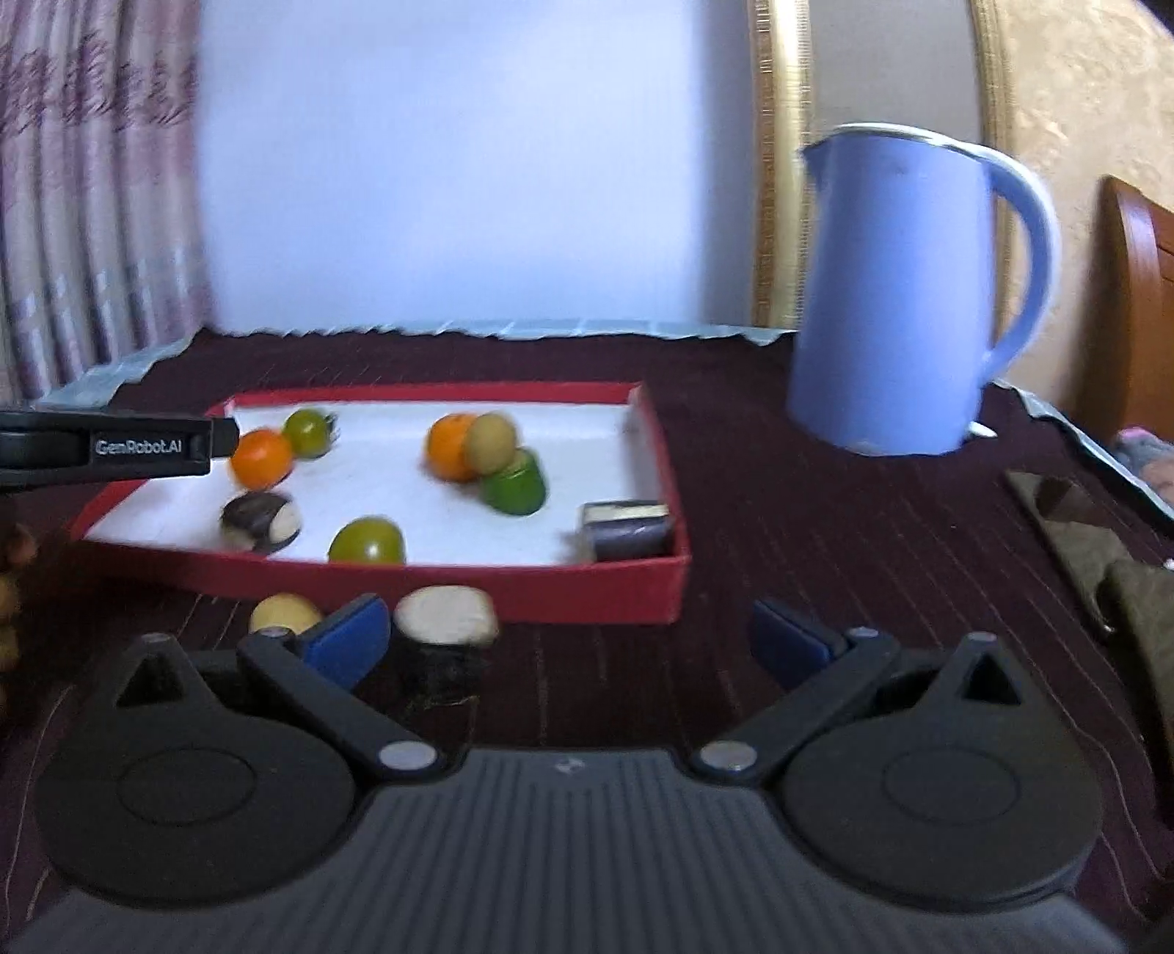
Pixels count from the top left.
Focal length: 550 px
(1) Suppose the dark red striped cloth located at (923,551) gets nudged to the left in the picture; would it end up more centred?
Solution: yes
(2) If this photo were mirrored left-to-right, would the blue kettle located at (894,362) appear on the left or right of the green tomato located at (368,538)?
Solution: left
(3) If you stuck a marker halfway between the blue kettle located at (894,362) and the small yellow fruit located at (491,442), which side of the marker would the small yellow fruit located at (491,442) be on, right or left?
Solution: left
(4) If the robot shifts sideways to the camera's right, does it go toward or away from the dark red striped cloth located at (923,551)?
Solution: toward
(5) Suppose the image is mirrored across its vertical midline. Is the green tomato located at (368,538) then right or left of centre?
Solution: right
